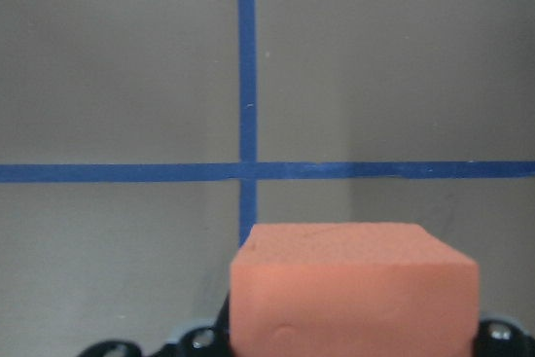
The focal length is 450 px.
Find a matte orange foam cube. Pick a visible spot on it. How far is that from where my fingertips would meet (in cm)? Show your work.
Where the fingertips would meet: at (336, 288), depth ~ 16.0 cm
Matte orange foam cube: at (323, 290), depth ~ 11.4 cm
Forward = object depth - fingertip depth = 11.4 - 16.0 = -4.6 cm
Right of the fingertips ~ -0.7 cm
Down from the fingertips ~ -1.6 cm
Straight-line distance = sqrt(forward**2 + right**2 + down**2) = sqrt((-4.6)**2 + (-0.7)**2 + (-1.6)**2) = 4.9 cm
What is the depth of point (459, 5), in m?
0.269
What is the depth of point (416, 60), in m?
0.265
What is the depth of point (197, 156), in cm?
25.5
